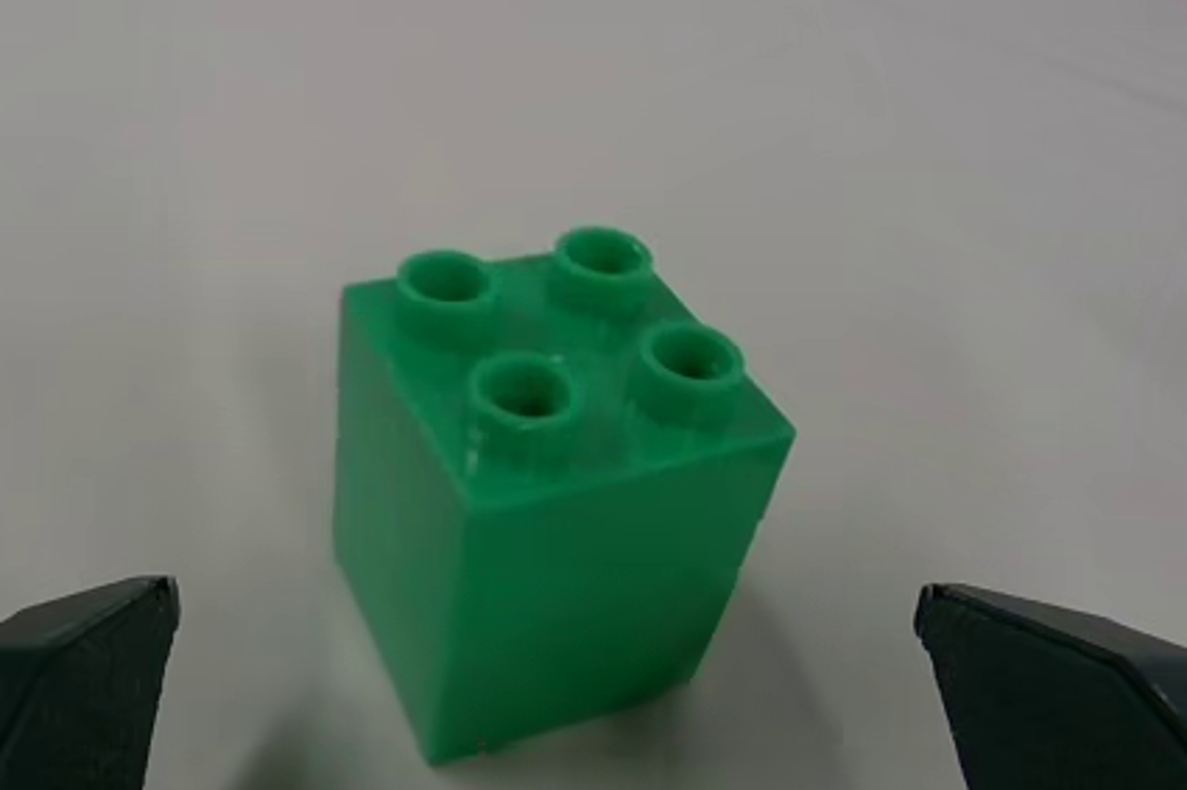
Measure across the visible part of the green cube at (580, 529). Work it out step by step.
True size ≈ 5.0 cm
Endpoints: (458, 251), (652, 693)
Size in the image = √((652 − 458)² + (693 − 251)²) = 483 px
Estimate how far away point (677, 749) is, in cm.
11.7
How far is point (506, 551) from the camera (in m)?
0.093
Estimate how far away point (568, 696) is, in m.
0.112
